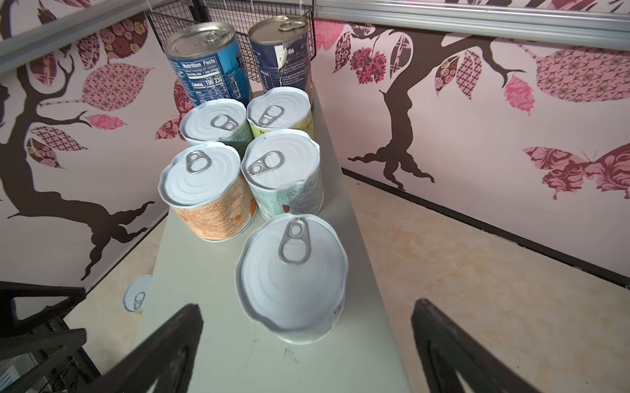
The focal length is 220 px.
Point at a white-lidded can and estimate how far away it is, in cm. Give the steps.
Location: (292, 268)
Opposite edges: (236, 273), (345, 283)
Size in the image = √((345 - 236)² + (283 - 273)²) = 109 px
Actual size ≈ 7.2 cm
Distance = focal length · actual size / size in the image = 220 · 7.2 / 109 = 14.5 cm
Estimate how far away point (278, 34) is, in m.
0.26
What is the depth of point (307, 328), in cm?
12.5
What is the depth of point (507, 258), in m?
0.53
